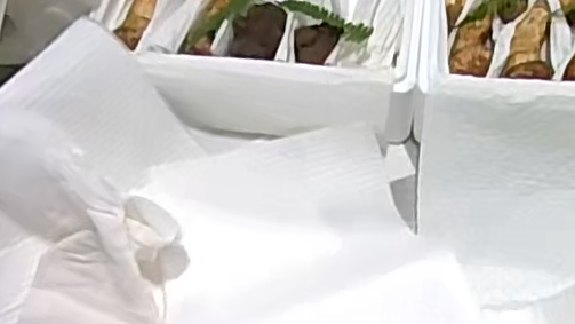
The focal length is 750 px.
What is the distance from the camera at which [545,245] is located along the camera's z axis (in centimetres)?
64.4

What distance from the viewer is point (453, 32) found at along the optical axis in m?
0.65

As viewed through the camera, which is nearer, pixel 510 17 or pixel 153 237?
pixel 153 237

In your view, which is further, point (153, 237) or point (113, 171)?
point (113, 171)

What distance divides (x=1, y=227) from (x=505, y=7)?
45.7 cm

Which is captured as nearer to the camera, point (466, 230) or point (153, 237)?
point (153, 237)

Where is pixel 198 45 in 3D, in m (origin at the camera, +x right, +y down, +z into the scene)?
(-0.075, -0.100, 0.642)

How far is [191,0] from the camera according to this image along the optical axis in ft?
2.23

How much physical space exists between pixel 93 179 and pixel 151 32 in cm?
17.4

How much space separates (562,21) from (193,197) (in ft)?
1.17

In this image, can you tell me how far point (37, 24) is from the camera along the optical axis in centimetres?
69.1

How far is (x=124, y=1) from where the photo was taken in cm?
70.5

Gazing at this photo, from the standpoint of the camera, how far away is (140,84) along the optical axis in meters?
0.64

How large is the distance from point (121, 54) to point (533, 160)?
35.7 cm

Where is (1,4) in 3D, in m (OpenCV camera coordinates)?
(-0.241, -0.135, 0.653)

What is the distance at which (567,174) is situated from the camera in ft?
2.04

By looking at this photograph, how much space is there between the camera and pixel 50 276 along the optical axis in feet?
1.96

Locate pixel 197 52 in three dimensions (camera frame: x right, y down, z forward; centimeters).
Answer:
(-7.6, -9.4, 64.2)

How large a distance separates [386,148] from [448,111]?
0.09 m

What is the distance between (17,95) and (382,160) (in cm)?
30.1

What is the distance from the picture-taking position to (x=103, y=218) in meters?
0.53
